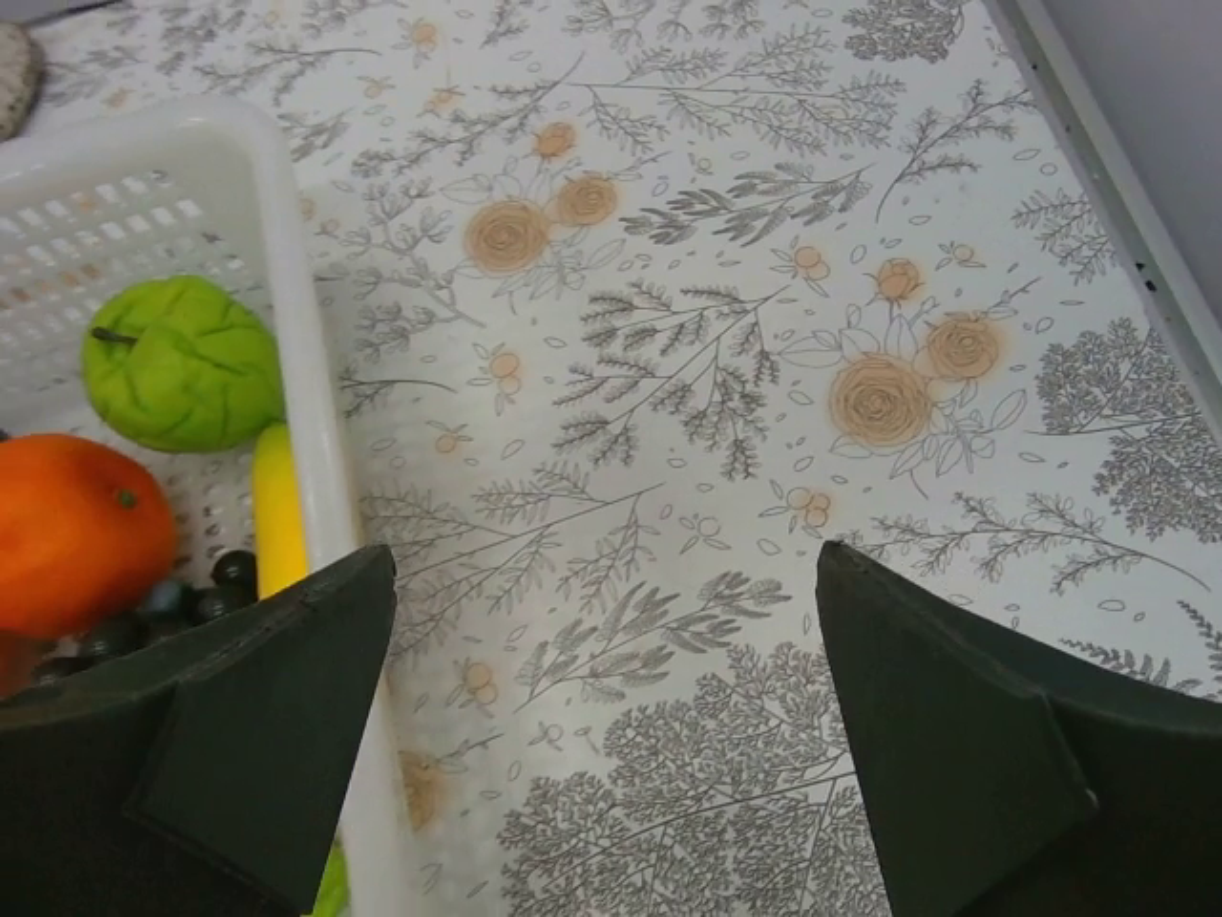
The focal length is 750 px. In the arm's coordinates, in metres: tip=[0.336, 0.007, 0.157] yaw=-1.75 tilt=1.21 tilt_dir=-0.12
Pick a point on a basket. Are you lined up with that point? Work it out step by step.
Basket: at (180, 186)
Going straight down, the gripper lands at: (667, 640)
Offset right in the picture ≈ -0.167 m
Offset up in the picture ≈ 0.153 m
Picture right, in the arm's axes = (cos(yaw), sin(yaw)) = (cos(-1.75), sin(-1.75)) = (-0.178, -0.984)
Picture up, in the arm's axes = (-sin(yaw), cos(yaw)) = (0.984, -0.178)
Move = offset right × picture right + offset up × picture up = -0.167 × (-0.178, -0.984) + 0.153 × (0.984, -0.178) = (0.180, 0.137) m
New position = tip + move = (0.336, 0.007) + (0.180, 0.137) = (0.516, 0.144) m
Length of the move = √(0.180² + 0.137²) = 0.226 m
Lined up (within 0.02 m)? 0.226 ≥ 0.02, so no
